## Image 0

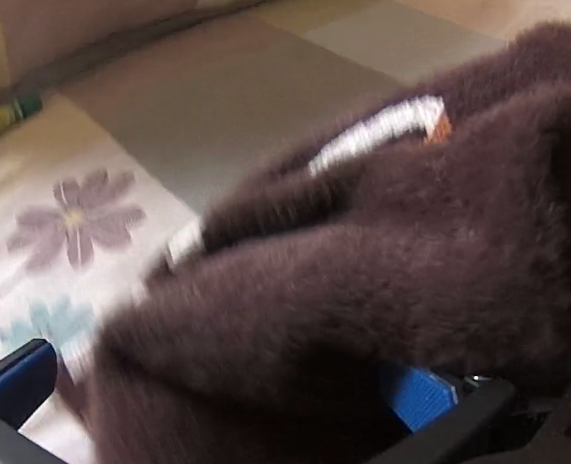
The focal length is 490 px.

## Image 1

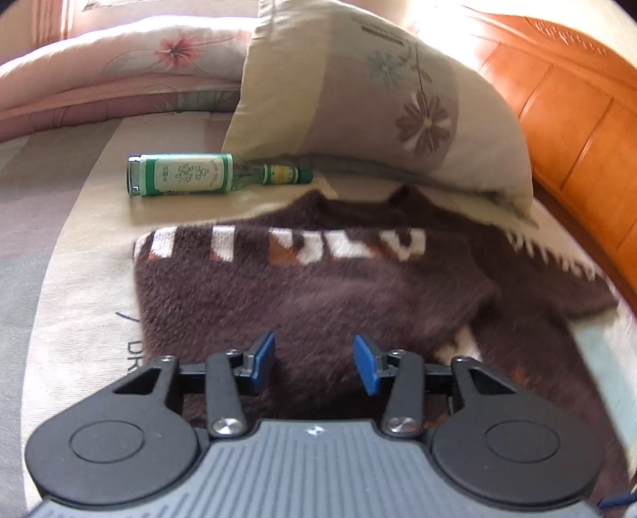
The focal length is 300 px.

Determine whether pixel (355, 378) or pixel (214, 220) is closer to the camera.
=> pixel (355, 378)
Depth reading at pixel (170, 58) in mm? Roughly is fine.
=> 392 mm
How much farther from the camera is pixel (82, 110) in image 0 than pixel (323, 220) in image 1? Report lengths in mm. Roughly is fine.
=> 135 mm
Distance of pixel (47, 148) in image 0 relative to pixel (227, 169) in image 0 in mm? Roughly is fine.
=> 179 mm
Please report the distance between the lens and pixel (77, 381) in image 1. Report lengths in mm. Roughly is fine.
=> 142 mm
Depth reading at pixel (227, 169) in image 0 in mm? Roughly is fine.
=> 370 mm
